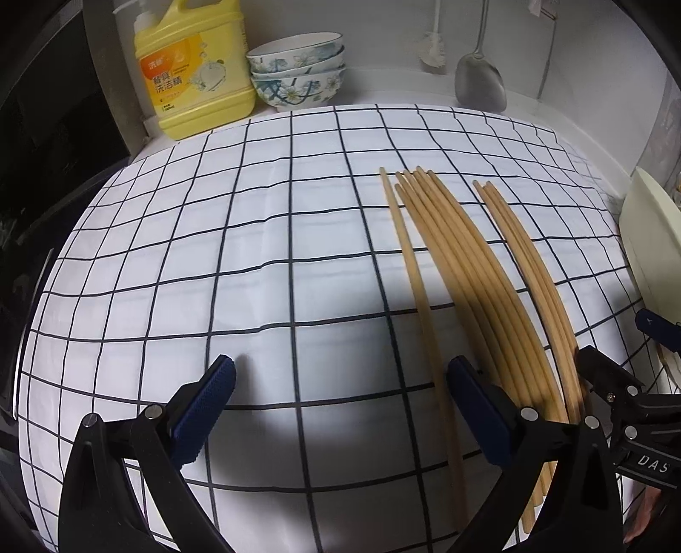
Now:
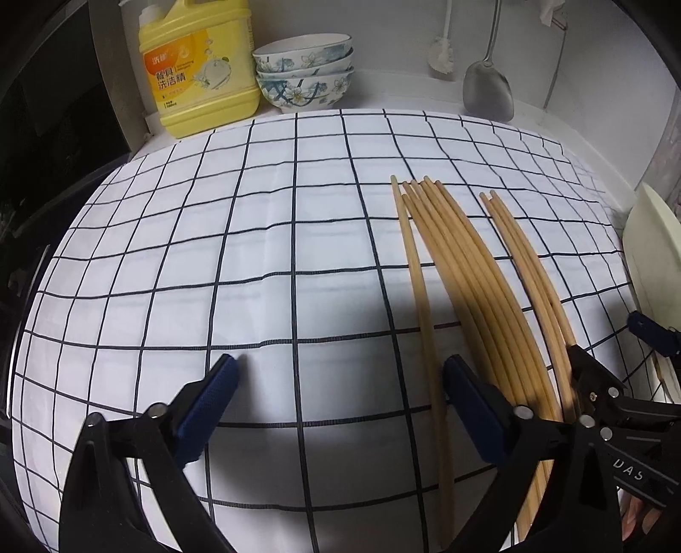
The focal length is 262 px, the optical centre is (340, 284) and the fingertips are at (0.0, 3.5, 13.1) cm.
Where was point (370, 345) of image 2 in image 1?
[367, 326]
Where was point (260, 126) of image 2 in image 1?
[256, 125]
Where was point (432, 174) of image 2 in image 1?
[425, 164]
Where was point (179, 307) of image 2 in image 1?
[182, 298]
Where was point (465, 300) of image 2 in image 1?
[459, 283]
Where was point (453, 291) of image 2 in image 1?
[447, 275]
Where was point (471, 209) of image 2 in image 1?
[464, 196]
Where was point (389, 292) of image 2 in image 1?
[384, 276]
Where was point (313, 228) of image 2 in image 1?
[309, 219]
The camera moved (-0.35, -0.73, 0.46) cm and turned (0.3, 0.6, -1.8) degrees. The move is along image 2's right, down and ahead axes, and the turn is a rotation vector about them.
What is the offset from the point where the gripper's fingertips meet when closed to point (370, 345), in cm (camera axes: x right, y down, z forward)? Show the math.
Match in image 1: (367, 326)
Lens distortion: too large to triangulate
Depth by eye ≈ 12.0 cm
Right of the camera = (x - centre x) · depth / focal length = (370 - 340) · 12.0 / 262 = 1.4 cm
Down from the camera = (y - centre y) · depth / focal length = (345 - 284) · 12.0 / 262 = 2.8 cm
Offset = (right, down, depth) - fingertips = (1.4, 2.8, 12.0) - (0.0, 3.5, 13.1) = (1.4, -0.7, -1.1) cm
Would the fingertips close on that exact spot? yes
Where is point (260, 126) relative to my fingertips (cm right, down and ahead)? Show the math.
Match in image 1: (256, 125)
Lens distortion: too large to triangulate
Depth by eye ≈ 22.4 cm
Right of the camera ≈ -8.3 cm
Down from the camera ≈ -16.3 cm
Offset = (right, down, depth) - fingertips = (-8.3, -16.3, 22.4) - (0.0, 3.5, 13.1) = (-8.3, -19.8, 9.3) cm
Would the fingertips close on that exact spot? no
